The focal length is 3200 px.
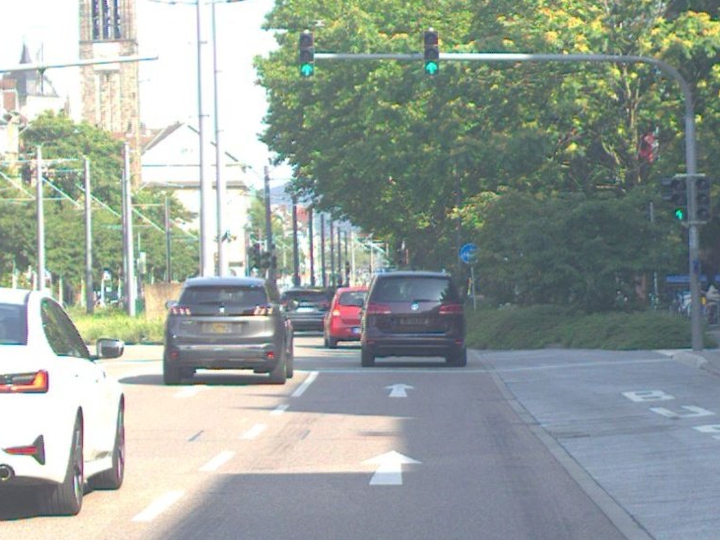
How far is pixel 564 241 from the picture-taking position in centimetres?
6894

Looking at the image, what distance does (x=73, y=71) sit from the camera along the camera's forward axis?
58.4m

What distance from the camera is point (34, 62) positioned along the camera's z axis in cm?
5816

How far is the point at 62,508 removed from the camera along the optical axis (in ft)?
63.7

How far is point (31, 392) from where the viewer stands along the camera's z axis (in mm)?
18877

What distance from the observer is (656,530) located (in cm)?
1877

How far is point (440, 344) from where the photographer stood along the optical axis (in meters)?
55.4

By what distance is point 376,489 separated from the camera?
22700 millimetres

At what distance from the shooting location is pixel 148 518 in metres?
19.6
